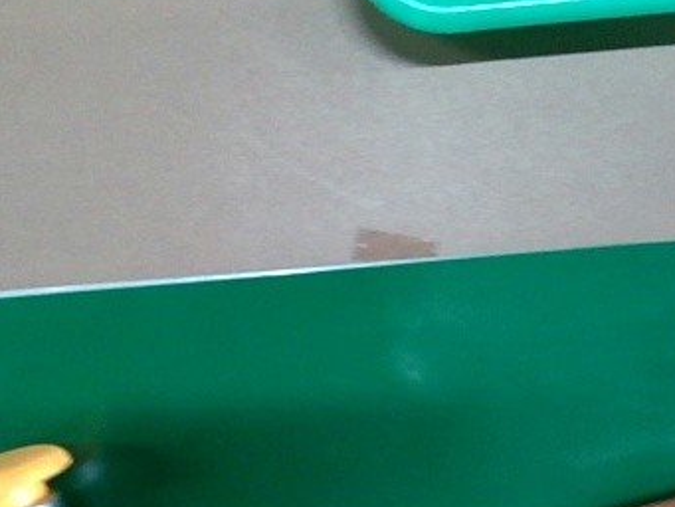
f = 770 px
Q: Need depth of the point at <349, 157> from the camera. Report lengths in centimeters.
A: approx. 27.7 cm
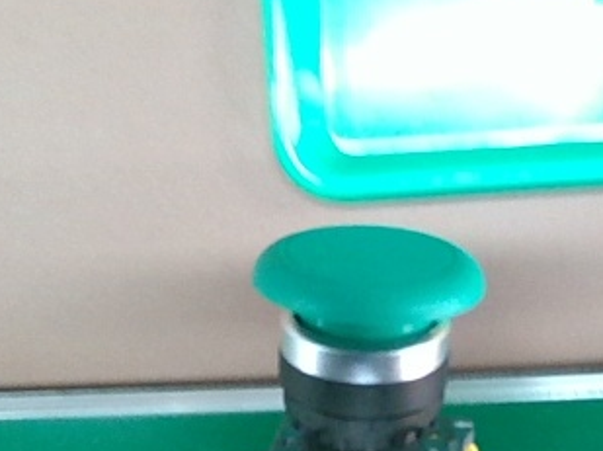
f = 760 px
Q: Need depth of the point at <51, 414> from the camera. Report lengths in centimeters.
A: approx. 30.9 cm
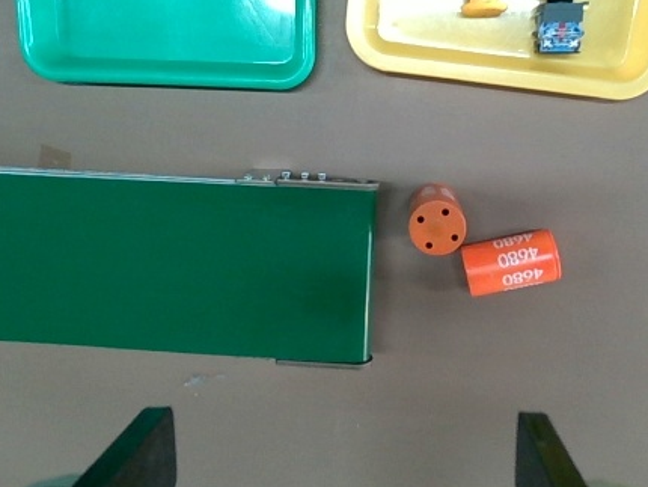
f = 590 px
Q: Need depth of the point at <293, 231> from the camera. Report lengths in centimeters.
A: approx. 48.1 cm
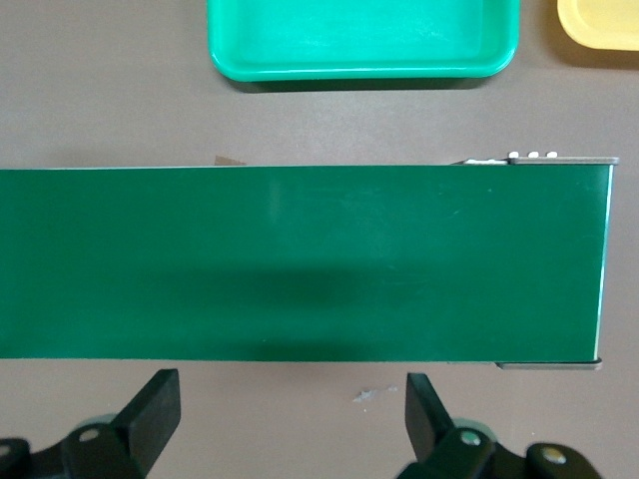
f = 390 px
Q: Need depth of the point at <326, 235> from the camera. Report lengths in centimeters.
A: approx. 28.8 cm
